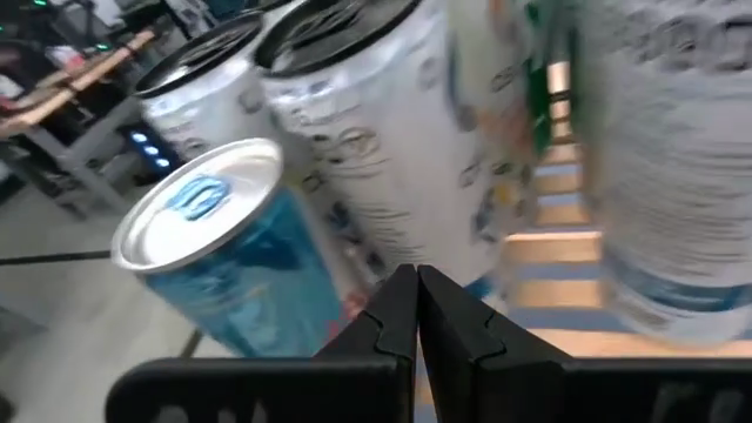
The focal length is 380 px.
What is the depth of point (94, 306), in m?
2.110
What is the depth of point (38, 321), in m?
2.197
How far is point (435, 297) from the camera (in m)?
0.082
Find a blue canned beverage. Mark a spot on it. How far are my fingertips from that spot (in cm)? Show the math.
Where the fingertips would meet: pixel (414, 281), depth ~ 11.0 cm
Blue canned beverage: pixel (215, 242), depth ~ 9.2 cm
Ahead = object depth - fingertip depth = 9.2 - 11.0 = -1.8 cm
Right of the fingertips ~ -5.0 cm
Down from the fingertips ~ -1.2 cm
Straight-line distance = sqrt(ahead**2 + right**2 + down**2) = sqrt((-1.8)**2 + (-5.0)**2 + (-1.2)**2) = 5.4 cm
